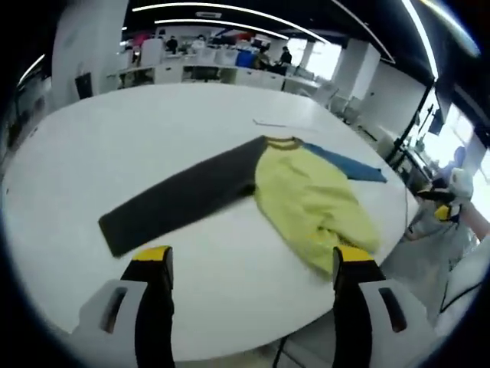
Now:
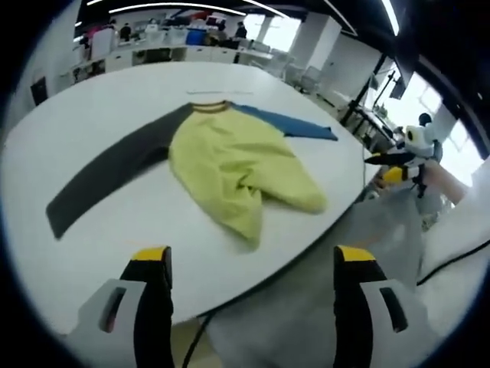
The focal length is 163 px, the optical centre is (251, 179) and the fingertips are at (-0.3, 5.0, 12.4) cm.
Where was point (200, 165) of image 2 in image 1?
[286, 207]
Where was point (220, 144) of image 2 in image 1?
[300, 185]
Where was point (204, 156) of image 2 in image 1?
[288, 197]
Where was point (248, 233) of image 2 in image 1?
[328, 270]
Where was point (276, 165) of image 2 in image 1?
[345, 210]
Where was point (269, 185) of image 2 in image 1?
[341, 228]
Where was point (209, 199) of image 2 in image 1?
[297, 240]
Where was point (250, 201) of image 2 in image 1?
[331, 243]
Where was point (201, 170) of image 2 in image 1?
[288, 211]
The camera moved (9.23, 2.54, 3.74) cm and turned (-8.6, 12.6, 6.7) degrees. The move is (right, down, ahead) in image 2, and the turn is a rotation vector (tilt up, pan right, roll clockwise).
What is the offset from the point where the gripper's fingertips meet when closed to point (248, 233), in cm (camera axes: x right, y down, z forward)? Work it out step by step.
Match in image 1: (328, 270)
Lens distortion: too large to triangulate
Estimated depth ~ 21.5 cm
Right of the camera ~ -0.5 cm
Down from the camera ~ 7.4 cm
Offset = (right, down, depth) - fingertips = (-0.5, 7.4, 21.5) - (-0.3, 5.0, 12.4) = (-0.2, 2.4, 9.1) cm
If I closed now, would that point be between the fingertips? no
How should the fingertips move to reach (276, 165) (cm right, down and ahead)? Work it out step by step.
Match in image 1: (345, 210)
Lens distortion: too large to triangulate
Estimated depth ~ 33.2 cm
Right of the camera = (x - centre x) * depth / focal length = (276 - 251) * 33.2 / 163 = 5.1 cm
Down from the camera = (y - centre y) * depth / focal length = (165 - 179) * 33.2 / 163 = -2.9 cm
Offset = (right, down, depth) - fingertips = (5.1, -2.9, 33.2) - (-0.3, 5.0, 12.4) = (5.4, -7.9, 20.8) cm
If I closed now, would that point be between the fingertips? no
